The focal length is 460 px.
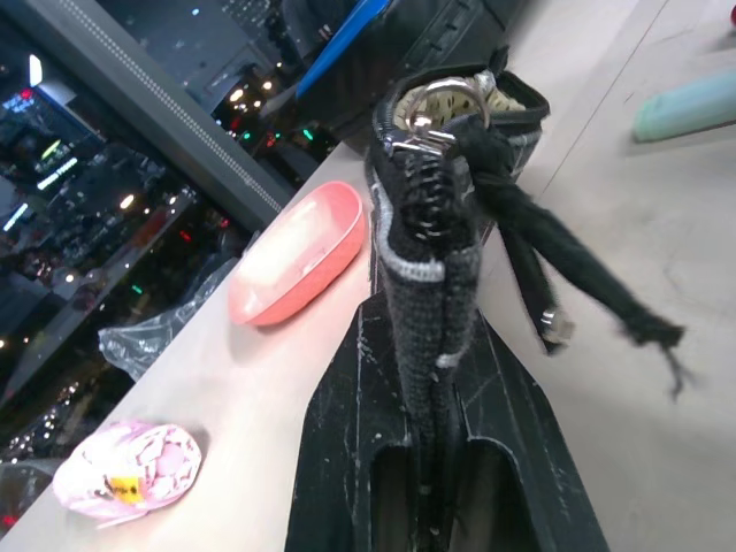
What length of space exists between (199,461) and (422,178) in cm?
32.2

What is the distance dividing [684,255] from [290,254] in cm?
33.5

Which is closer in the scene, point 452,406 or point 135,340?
point 452,406

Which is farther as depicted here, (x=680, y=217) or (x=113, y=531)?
(x=113, y=531)

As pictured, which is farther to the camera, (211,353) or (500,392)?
(211,353)

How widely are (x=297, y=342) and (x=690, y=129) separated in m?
0.281

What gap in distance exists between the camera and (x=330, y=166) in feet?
2.177

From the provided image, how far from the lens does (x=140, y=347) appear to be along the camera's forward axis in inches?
33.42

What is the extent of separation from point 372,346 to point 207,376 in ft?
1.316

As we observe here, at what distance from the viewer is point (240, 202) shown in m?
0.848

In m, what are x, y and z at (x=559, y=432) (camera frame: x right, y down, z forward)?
(0.025, 0.020, 0.060)

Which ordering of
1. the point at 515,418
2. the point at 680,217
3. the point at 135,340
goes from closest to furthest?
1. the point at 515,418
2. the point at 680,217
3. the point at 135,340

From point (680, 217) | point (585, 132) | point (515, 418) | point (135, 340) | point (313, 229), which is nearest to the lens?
point (515, 418)

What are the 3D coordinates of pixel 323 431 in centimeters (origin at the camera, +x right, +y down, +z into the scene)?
(-0.6, 2.0, 6.1)

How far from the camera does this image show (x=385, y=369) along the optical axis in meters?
0.068

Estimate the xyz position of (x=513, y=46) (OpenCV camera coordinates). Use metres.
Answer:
(0.142, -0.229, 0.440)

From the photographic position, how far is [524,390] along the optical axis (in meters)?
0.064

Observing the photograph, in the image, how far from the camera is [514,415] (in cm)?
6.1

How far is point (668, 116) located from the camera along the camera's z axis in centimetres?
22.6

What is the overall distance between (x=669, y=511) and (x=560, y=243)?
10.7 centimetres

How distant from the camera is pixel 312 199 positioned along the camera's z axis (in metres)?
0.457

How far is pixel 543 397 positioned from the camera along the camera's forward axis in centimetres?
6.4

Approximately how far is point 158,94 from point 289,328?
563mm
